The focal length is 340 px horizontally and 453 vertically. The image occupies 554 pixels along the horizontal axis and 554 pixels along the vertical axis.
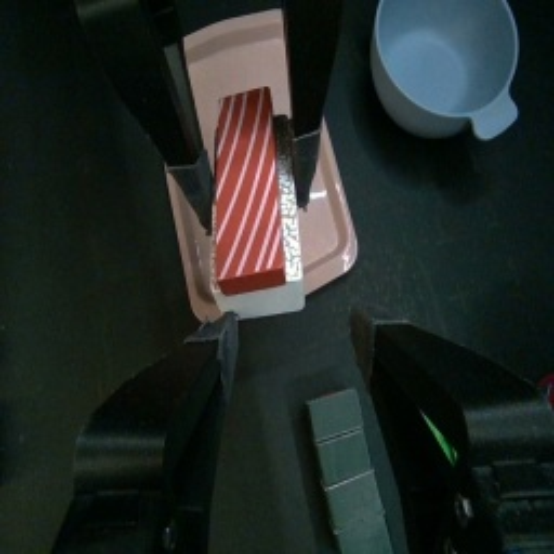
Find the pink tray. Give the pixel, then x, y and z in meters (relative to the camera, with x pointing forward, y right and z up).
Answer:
(325,243), at (0.311, 0.045, 0.024)

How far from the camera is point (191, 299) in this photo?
0.30 meters

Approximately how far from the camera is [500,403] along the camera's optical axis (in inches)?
2.85

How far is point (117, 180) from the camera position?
0.33 metres

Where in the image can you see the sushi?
[256,191]

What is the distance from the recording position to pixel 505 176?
0.33 meters

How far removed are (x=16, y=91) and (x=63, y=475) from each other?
303 millimetres

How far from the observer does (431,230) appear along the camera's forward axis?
31.6 cm

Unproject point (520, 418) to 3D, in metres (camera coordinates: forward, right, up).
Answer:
(0.071, 0.052, -0.022)

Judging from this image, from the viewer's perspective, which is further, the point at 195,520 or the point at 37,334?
the point at 37,334

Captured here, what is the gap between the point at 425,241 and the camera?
314 mm

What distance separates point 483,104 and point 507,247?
0.335ft

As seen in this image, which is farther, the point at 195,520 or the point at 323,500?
the point at 323,500

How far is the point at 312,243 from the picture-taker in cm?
31.2

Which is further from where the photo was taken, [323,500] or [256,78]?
[256,78]

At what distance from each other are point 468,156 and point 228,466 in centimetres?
31.3

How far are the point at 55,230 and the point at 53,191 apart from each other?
0.106ft

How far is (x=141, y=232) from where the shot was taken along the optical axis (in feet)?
1.05

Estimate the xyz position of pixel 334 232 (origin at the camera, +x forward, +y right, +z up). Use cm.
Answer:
(31.3, 5.3, 3.1)
